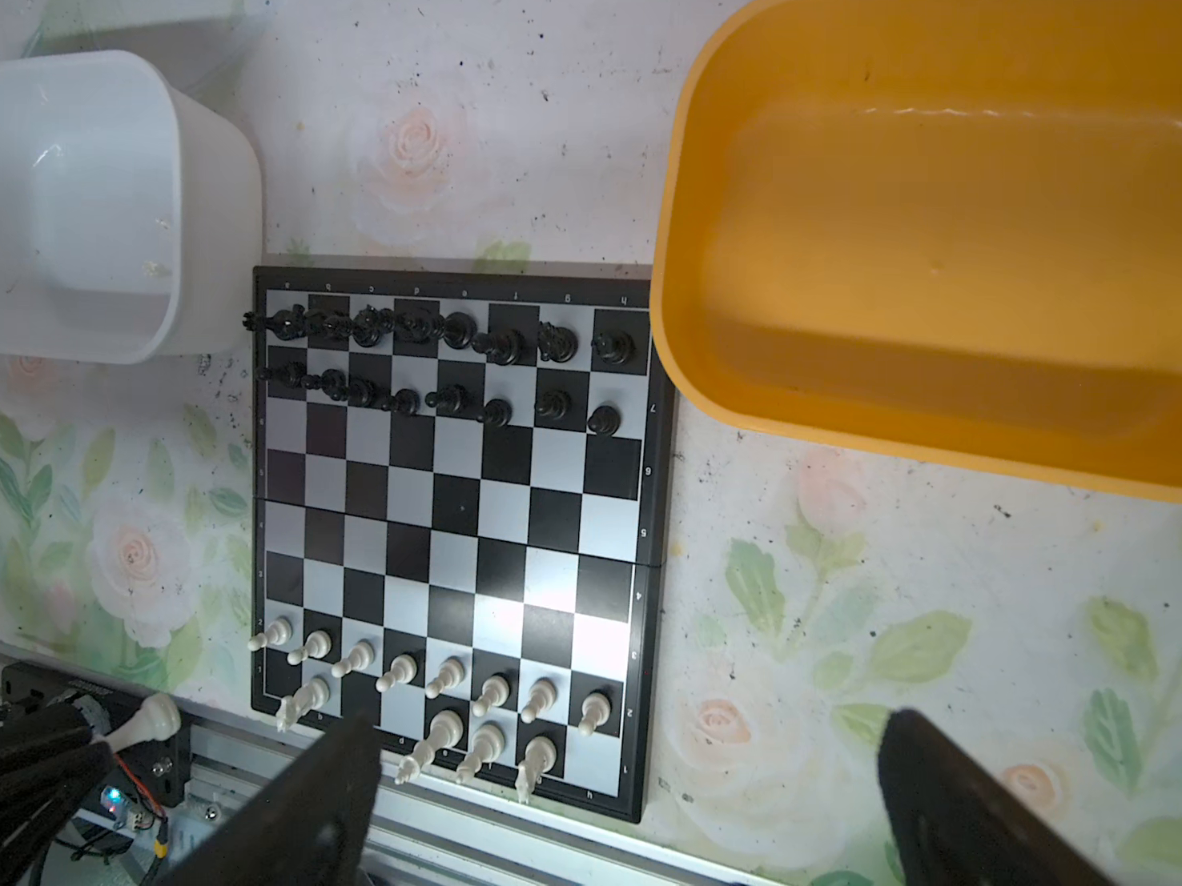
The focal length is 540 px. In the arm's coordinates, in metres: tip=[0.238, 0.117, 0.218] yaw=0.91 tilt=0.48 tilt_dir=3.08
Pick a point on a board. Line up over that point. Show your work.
Board: pixel (449, 537)
Spot straight below the gripper: (733, 501)
Error right in the image ≈ -0.166 m
Error up in the image ≈ -0.025 m
Image right, in the arm's axes = (cos(yaw), sin(yaw)) = (cos(0.91), sin(0.91)) = (0.614, 0.790)
Image up, in the arm's axes = (-sin(yaw), cos(yaw)) = (-0.790, 0.614)
Move = error right × image right + error up × image up = -0.166 × (0.614, 0.790) + (-0.025) × (-0.790, 0.614) = (-0.082, -0.146) m
Target = tip + move = (0.238, 0.117) + (-0.082, -0.146) = (0.156, -0.029) m
Length of the move = √((-0.082)² + (-0.146)²) = 0.167 m
Already lined up (within 0.02 m)? 0.167 ≥ 0.02, so no
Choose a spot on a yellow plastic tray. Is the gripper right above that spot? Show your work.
Yellow plastic tray: pixel (1031, 243)
Spot straight below the gripper: (733, 501)
Error right in the image ≈ 0.135 m
Error up in the image ≈ 0.119 m
Image right, in the arm's axes = (cos(yaw), sin(yaw)) = (cos(0.91), sin(0.91)) = (0.614, 0.790)
Image up, in the arm's axes = (-sin(yaw), cos(yaw)) = (-0.790, 0.614)
Move = error right × image right + error up × image up = 0.135 × (0.614, 0.790) + 0.119 × (-0.790, 0.614) = (-0.011, 0.180) m
Target = tip + move = (0.238, 0.117) + (-0.011, 0.180) = (0.227, 0.297) m
Length of the move = √((-0.011)² + 0.180²) = 0.180 m
Lined up (within 0.02 m)? 0.180 ≥ 0.02, so no
